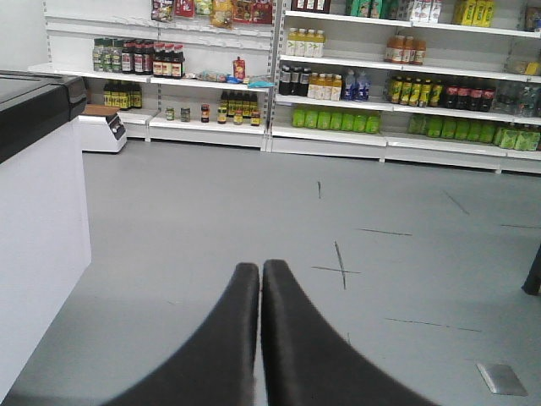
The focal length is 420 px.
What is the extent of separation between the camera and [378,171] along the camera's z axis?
303.5cm

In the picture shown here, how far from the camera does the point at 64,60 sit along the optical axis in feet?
11.42

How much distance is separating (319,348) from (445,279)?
1943 mm

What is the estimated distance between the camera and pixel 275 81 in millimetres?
3384

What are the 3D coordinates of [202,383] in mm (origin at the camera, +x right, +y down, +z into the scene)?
(-10, 36, 77)

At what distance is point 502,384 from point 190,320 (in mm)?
1019

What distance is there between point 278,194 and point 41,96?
179.7cm

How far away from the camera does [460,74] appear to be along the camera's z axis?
3101 millimetres

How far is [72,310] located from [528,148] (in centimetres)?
336.3

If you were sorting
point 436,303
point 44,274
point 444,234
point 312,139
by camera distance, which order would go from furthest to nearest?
point 312,139, point 444,234, point 436,303, point 44,274

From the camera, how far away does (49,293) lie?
0.92 meters

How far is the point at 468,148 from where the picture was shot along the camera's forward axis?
325.2cm

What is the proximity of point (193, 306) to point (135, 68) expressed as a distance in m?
2.27

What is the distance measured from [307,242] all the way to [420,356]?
0.75 m

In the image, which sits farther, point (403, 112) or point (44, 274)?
point (403, 112)

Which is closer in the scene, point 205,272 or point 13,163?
point 13,163

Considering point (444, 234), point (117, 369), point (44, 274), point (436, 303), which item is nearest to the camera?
point (44, 274)

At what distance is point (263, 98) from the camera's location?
350.7cm

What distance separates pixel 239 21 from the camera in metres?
3.26

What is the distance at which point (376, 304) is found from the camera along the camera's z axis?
1623mm

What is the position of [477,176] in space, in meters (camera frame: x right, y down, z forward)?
(1.609, -0.072, 3.117)

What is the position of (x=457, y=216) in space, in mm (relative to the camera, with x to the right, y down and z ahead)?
(1146, 174, 2436)
